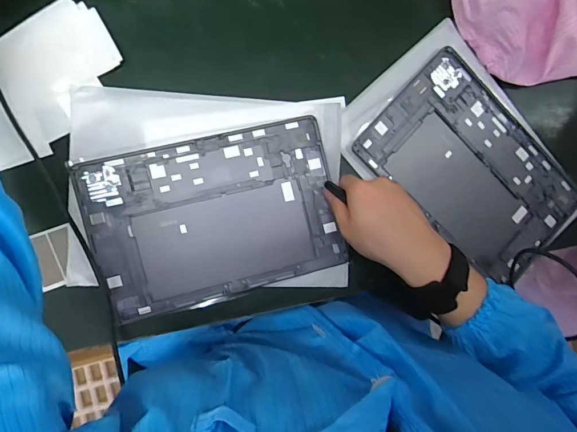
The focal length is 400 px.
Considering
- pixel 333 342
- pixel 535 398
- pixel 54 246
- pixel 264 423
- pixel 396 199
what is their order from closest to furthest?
pixel 264 423 → pixel 535 398 → pixel 333 342 → pixel 396 199 → pixel 54 246

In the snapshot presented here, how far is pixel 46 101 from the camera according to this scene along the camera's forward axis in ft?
1.34

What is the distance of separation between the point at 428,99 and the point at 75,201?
0.40 meters

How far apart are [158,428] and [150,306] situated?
0.716 feet

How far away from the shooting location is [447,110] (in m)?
0.45

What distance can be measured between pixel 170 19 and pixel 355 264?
1.068 feet

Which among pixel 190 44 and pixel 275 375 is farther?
pixel 190 44

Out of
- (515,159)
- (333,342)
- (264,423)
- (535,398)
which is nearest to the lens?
(264,423)

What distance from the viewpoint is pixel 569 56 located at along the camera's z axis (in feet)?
1.43

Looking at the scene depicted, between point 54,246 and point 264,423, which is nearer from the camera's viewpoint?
point 264,423

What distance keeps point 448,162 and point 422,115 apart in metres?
0.06

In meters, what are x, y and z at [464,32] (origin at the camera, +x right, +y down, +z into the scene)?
(0.207, -0.216, 0.453)

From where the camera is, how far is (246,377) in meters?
0.29

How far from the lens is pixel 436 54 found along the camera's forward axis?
450 millimetres

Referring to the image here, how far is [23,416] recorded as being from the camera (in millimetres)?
188

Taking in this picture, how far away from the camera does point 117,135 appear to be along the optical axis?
416 mm

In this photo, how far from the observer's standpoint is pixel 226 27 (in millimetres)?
430

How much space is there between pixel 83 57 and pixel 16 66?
6.1 centimetres

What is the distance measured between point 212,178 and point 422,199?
0.24m

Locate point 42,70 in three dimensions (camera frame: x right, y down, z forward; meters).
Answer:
(-0.242, -0.144, 0.407)

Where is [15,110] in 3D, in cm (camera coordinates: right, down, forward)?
(-26.3, -10.3, 40.0)

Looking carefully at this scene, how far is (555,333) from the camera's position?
0.36 meters

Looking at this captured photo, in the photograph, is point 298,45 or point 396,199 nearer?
point 396,199
